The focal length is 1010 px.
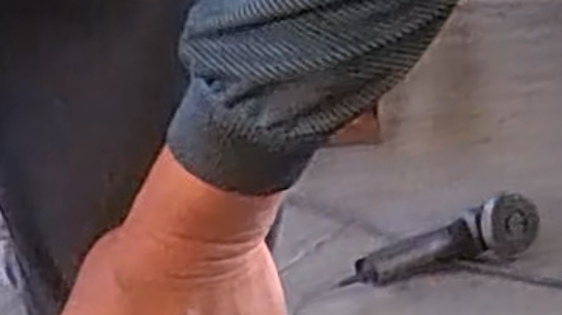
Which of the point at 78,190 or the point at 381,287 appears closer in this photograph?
the point at 78,190

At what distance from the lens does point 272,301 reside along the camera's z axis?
0.47 m

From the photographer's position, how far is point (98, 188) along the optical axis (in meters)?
0.48

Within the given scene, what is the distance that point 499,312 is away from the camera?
1370 mm

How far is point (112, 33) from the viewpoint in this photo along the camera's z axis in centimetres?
47.4

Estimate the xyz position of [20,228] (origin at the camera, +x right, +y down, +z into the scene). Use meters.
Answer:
(-0.123, 0.034, 0.482)

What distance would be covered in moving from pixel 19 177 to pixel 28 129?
0.077 feet

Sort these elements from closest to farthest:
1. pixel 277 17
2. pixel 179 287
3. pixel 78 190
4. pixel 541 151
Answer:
pixel 277 17
pixel 179 287
pixel 78 190
pixel 541 151

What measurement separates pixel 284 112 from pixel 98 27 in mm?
131

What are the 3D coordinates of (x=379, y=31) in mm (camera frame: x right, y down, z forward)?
(34, -44, 349)

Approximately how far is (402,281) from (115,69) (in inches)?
39.79

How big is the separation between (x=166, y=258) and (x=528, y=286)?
42.13 inches

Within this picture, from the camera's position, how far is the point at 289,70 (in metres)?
0.38

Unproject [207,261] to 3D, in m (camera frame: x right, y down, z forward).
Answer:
(-0.032, 0.045, 0.438)

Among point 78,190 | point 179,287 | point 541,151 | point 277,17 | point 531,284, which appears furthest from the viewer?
point 541,151

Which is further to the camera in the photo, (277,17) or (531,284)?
(531,284)

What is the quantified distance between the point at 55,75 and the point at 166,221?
98 millimetres

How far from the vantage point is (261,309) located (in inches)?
18.16

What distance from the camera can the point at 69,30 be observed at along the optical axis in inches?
18.70

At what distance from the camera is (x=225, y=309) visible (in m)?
0.45

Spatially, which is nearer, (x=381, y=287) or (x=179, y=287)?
(x=179, y=287)

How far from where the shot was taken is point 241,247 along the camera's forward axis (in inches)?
17.45

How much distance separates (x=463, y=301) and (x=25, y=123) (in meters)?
1.00
